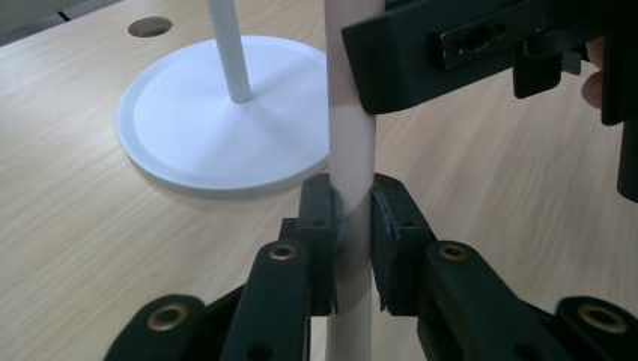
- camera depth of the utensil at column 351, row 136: 8.6 centimeters.
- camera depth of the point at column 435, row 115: 30.3 centimeters.
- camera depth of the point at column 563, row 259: 21.8 centimeters.
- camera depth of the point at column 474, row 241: 22.4 centimeters.
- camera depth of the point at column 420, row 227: 7.4 centimeters.
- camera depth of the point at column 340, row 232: 9.3 centimeters.
